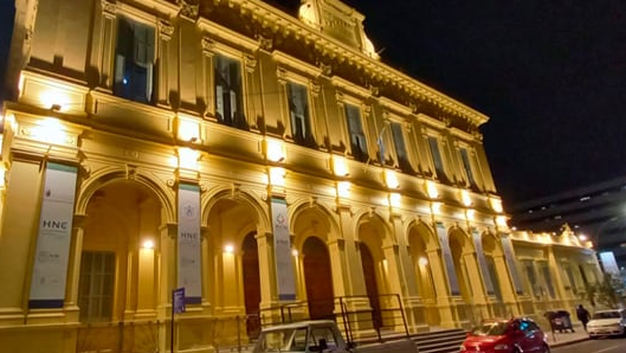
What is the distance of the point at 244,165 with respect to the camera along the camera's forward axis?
515 inches

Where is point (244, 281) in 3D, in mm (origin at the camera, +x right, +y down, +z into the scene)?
(-2840, 4220, 15046)

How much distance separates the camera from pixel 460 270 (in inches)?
913

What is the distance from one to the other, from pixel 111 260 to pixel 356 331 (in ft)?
30.5

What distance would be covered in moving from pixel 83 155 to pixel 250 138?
232 inches

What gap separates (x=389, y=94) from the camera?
22068 mm

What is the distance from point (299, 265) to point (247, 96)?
7.18 metres

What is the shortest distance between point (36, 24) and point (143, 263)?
8.16 meters

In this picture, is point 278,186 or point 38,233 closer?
point 38,233

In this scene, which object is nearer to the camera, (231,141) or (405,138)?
(231,141)

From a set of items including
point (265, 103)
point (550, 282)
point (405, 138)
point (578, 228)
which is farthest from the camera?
point (578, 228)

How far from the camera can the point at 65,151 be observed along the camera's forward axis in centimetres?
889

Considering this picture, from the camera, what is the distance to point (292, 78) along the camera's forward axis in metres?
16.8

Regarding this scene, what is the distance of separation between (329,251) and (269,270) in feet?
12.4

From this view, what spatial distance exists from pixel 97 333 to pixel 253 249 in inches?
267

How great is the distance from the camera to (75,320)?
26.9 ft

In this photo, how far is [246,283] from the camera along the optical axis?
49.6 ft

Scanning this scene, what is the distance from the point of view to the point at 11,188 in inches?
312

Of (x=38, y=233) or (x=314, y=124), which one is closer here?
(x=38, y=233)

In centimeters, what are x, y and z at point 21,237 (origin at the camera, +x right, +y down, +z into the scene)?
(-682, 143, 787)

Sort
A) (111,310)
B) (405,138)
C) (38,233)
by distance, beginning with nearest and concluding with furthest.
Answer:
(38,233) → (111,310) → (405,138)

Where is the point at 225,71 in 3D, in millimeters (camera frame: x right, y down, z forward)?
(-3464, -4098, 14320)

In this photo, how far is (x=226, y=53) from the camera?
47.1ft
